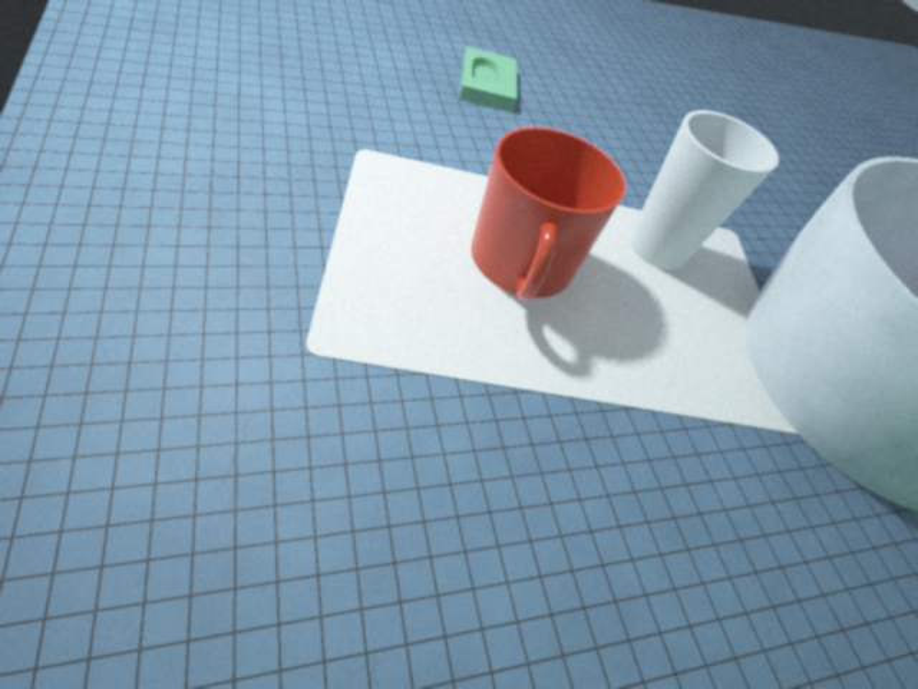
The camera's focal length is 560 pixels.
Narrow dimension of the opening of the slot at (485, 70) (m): 0.03
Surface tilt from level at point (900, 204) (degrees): 87
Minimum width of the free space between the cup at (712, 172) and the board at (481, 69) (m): 0.17
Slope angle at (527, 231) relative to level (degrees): 88
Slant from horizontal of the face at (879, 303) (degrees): 89
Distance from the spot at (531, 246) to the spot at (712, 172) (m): 0.13
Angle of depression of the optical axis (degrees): 50
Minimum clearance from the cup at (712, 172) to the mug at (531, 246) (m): 0.05
